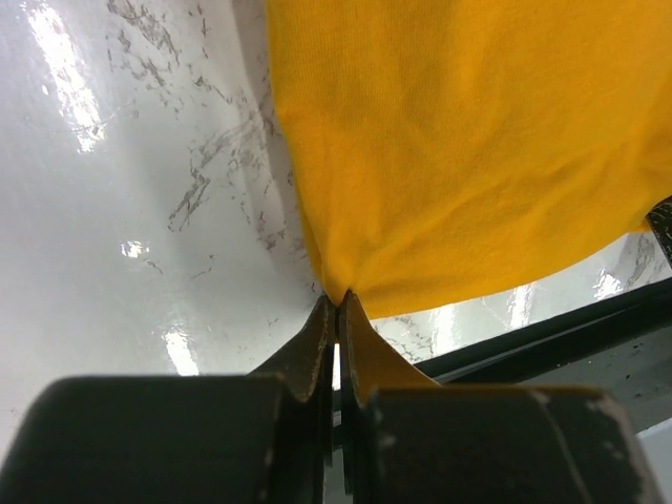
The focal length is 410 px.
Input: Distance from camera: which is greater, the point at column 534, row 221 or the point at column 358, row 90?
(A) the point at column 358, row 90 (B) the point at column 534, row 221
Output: B
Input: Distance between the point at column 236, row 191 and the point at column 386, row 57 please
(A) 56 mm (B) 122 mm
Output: A
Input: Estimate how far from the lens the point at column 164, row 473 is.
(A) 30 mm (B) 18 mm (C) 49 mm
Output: A
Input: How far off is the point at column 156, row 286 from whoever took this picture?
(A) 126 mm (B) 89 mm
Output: A
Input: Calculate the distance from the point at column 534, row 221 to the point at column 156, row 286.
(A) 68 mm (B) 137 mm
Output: B
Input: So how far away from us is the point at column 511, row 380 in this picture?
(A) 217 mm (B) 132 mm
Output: A
